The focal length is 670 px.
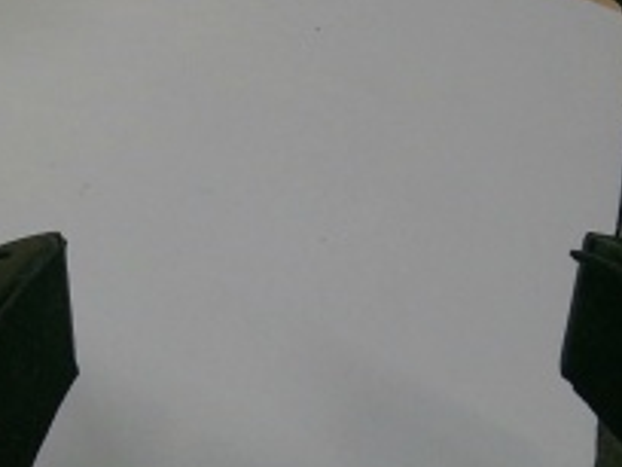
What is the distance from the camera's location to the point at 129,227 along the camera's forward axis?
185mm

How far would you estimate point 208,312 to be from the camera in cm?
17.0

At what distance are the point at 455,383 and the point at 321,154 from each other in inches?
3.71

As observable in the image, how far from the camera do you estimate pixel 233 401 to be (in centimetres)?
15.3

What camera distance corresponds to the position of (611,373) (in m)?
0.091

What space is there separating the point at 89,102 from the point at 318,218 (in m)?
0.090

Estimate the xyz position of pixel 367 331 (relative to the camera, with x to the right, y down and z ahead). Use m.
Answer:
(0.015, 0.026, 0.178)

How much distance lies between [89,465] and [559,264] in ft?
0.513

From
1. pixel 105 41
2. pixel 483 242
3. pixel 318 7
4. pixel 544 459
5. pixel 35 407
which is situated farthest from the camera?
pixel 318 7

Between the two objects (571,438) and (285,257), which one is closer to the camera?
(571,438)

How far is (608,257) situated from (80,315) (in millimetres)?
120

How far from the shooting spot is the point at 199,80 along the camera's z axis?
24.9 centimetres

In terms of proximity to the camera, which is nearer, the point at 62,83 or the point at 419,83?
the point at 62,83

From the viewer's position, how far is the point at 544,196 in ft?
0.802

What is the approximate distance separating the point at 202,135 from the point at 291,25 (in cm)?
9.9

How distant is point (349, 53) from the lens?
11.46 inches

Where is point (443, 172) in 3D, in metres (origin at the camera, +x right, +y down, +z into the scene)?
(0.046, -0.022, 0.240)

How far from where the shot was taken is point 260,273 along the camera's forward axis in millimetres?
184

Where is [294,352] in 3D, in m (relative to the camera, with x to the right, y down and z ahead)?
(-0.005, 0.030, 0.167)

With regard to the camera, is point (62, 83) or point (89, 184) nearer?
point (89, 184)

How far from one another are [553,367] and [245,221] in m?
0.095

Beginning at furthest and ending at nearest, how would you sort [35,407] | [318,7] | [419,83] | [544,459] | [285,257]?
[318,7] > [419,83] > [285,257] > [544,459] > [35,407]

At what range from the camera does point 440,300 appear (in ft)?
0.634
